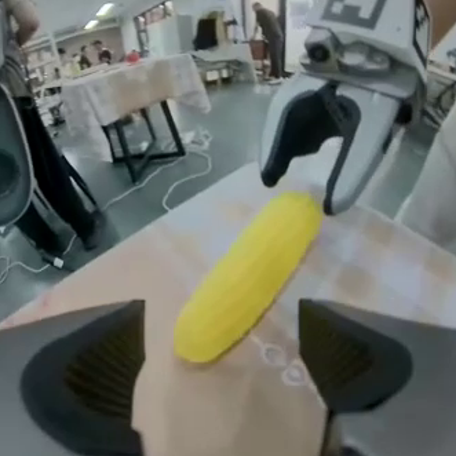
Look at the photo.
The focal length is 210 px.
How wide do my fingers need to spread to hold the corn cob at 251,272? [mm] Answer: Best guess: 50 millimeters.
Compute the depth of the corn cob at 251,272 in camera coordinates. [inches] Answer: Around 5 inches.
